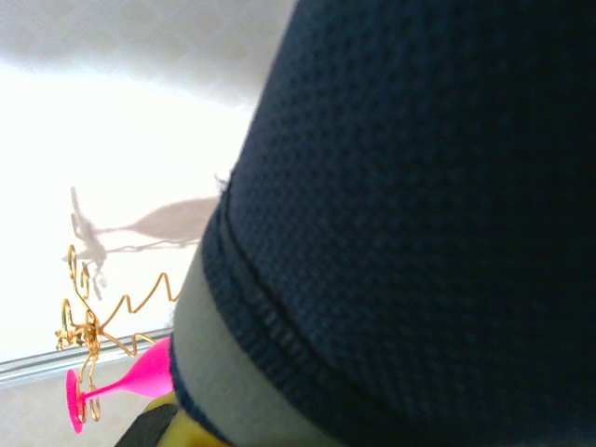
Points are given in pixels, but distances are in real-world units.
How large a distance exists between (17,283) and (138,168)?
28.4 cm

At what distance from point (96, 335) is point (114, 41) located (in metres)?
0.385

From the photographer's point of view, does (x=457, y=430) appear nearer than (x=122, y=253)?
Yes

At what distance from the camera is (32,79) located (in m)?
0.363

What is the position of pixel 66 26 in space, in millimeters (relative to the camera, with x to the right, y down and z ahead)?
(-218, -189, 342)

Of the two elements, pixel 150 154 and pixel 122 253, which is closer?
pixel 150 154

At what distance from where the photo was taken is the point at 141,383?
0.453 metres

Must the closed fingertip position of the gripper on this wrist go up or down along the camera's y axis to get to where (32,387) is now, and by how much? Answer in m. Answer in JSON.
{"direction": "down", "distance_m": 0.286}

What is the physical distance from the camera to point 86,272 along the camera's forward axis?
60.2cm

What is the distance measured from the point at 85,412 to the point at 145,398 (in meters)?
0.363

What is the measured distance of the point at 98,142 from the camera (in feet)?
1.448

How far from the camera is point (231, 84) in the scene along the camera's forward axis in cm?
45.6

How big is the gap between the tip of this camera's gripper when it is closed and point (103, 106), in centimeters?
42.5

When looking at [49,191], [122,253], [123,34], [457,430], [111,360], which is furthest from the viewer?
[111,360]

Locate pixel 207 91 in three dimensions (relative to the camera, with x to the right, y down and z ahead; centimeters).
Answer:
(-11.2, -16.6, 45.0)

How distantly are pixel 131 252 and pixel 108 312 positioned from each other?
0.605 feet

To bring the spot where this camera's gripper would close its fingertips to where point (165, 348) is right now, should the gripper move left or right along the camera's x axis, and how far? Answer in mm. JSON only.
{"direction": "left", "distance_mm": 173}

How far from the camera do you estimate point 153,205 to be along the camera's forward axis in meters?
0.554

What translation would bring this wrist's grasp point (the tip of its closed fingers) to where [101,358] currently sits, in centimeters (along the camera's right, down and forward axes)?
(-42.2, 24.9, 68.8)

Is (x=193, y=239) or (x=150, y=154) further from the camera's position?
(x=193, y=239)

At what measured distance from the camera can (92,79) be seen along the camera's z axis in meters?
0.386

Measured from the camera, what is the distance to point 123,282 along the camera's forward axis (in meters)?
0.663

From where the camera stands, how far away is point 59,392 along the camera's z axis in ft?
2.396

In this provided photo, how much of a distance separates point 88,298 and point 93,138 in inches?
13.75

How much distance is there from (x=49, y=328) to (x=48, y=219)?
297 mm

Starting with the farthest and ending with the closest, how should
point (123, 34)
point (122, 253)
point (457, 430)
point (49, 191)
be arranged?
point (122, 253), point (49, 191), point (123, 34), point (457, 430)

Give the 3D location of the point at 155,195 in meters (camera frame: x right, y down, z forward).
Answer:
(-0.210, -0.047, 0.541)
